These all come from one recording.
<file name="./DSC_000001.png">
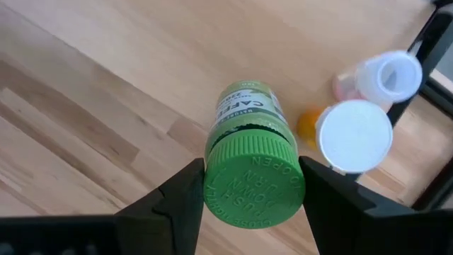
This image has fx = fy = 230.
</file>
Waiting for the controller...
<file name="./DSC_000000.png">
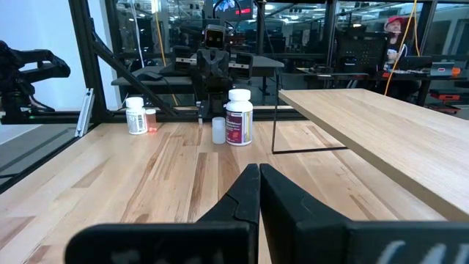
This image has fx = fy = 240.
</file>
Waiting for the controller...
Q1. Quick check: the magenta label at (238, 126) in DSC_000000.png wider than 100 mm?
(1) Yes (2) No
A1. (2)

